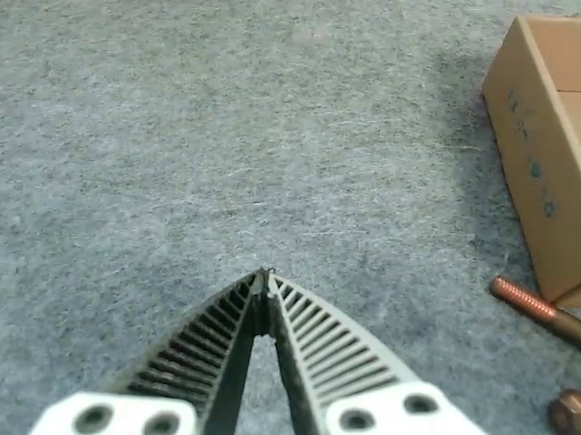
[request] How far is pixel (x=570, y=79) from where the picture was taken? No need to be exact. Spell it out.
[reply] twenty-six centimetres
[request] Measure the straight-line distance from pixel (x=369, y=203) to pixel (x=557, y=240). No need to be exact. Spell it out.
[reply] nine centimetres
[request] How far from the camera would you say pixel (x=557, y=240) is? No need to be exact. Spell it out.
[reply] eighteen centimetres
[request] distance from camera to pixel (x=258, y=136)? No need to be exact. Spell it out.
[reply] twenty-five centimetres
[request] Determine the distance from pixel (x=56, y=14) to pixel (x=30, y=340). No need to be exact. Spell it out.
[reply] twenty-six centimetres
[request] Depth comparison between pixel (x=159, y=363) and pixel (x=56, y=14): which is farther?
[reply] pixel (x=56, y=14)
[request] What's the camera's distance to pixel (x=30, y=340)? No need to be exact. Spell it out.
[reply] nineteen centimetres
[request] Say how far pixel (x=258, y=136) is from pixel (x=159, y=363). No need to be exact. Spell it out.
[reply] eighteen centimetres
